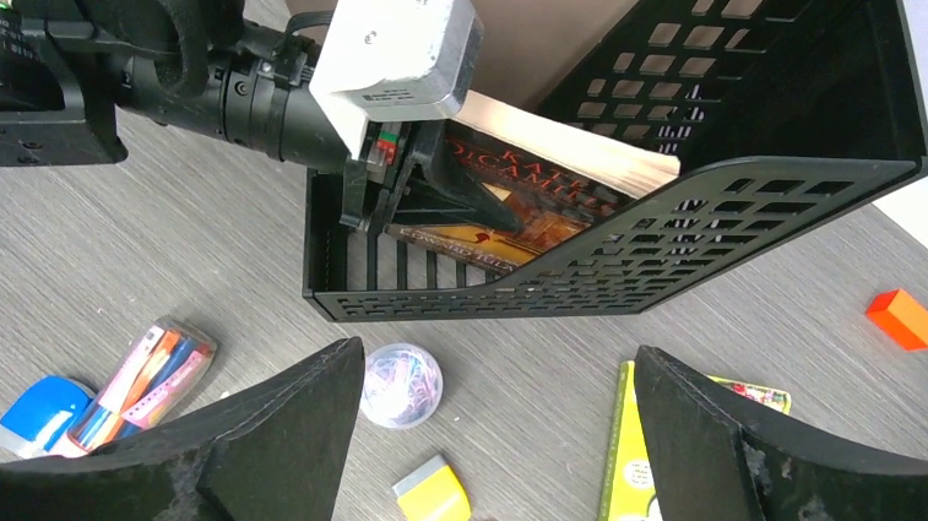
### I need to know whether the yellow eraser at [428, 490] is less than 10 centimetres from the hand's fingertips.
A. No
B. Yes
A.

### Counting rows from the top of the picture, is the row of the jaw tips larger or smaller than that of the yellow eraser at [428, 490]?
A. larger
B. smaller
B.

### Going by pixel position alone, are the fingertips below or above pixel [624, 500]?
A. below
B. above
B.

